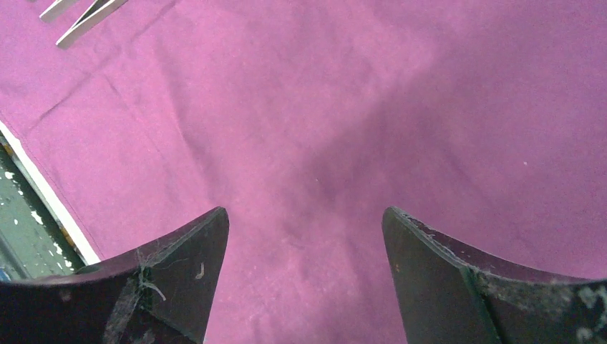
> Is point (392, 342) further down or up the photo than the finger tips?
down
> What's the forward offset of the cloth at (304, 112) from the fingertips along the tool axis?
11.4 cm
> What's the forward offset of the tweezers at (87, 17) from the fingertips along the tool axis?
19.3 cm
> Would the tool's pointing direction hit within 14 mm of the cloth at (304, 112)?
no
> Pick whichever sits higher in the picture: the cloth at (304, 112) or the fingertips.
the cloth at (304, 112)
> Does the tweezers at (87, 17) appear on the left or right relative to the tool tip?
left
